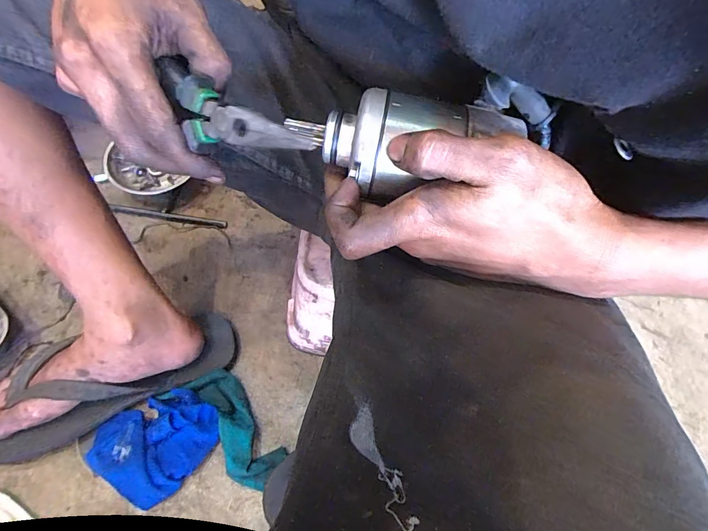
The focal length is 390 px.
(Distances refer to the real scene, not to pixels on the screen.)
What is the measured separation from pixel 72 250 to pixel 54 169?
0.245 ft

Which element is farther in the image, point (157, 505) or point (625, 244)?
point (157, 505)

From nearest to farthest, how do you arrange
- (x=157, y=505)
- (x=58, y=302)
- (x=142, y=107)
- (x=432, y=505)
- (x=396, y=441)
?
(x=432, y=505)
(x=396, y=441)
(x=142, y=107)
(x=157, y=505)
(x=58, y=302)

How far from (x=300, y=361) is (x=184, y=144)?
0.356m

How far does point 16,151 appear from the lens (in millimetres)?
303

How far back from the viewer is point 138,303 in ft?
1.350

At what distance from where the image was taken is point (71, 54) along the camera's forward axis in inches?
7.68

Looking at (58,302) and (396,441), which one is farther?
(58,302)

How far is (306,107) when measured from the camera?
0.302m

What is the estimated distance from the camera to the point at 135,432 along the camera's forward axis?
44.5cm

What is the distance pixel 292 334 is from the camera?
513 mm

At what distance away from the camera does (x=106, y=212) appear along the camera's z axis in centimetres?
38.1

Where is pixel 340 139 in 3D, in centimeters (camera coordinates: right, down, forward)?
(-0.7, -7.0, 21.9)

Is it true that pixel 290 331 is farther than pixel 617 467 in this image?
Yes

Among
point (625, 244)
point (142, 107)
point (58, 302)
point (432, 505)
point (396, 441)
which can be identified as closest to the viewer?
point (432, 505)

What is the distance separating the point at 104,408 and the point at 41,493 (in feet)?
0.348

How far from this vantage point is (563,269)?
191mm

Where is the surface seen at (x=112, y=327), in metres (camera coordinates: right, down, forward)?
(-0.250, 0.065, 0.406)

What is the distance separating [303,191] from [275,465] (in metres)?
0.310

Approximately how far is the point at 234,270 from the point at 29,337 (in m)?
0.278

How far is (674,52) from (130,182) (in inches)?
27.53

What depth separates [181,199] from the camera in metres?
0.648

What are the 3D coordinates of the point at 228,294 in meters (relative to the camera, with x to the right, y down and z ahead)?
(-0.181, 0.042, 0.563)
